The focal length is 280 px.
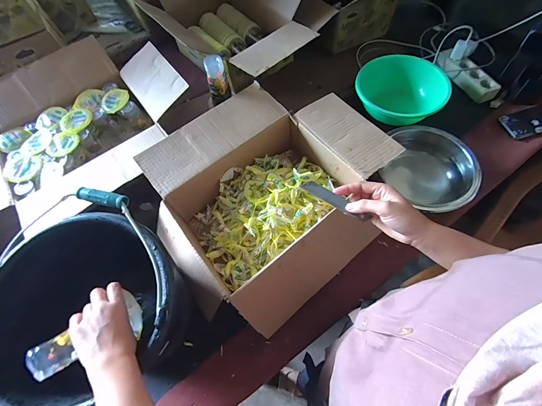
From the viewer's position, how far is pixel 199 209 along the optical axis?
66.8 cm

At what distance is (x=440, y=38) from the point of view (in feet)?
3.159

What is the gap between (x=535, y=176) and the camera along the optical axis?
0.894 metres

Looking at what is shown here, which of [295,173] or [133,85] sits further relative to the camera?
[133,85]

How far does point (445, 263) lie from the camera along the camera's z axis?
363 millimetres

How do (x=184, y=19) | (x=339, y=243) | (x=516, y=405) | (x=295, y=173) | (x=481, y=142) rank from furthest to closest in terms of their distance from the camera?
(x=184, y=19) > (x=481, y=142) > (x=295, y=173) > (x=339, y=243) > (x=516, y=405)

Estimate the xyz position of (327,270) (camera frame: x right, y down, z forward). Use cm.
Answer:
(10.9, 13.0, 54.2)

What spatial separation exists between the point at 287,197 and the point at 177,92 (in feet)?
1.187

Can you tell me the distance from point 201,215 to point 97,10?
1.000 metres

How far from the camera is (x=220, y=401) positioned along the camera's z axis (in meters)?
0.519

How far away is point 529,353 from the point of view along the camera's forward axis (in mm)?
172

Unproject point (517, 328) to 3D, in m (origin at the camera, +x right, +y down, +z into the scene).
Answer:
(0.160, 0.081, 0.180)

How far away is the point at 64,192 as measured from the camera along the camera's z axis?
602 millimetres

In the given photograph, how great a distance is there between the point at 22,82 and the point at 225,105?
1.735 ft

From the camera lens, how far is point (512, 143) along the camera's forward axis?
2.382ft

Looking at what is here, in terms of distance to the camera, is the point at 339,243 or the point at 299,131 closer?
the point at 339,243

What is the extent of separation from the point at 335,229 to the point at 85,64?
762 millimetres

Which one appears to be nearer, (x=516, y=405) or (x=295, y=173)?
(x=516, y=405)

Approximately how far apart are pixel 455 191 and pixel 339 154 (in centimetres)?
29.5

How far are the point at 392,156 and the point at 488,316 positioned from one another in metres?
0.405

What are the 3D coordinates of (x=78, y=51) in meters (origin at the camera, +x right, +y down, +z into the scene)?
(-0.502, -0.397, 0.735)

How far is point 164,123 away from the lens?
882 millimetres

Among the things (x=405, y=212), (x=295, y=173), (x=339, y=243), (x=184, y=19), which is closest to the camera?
(x=405, y=212)
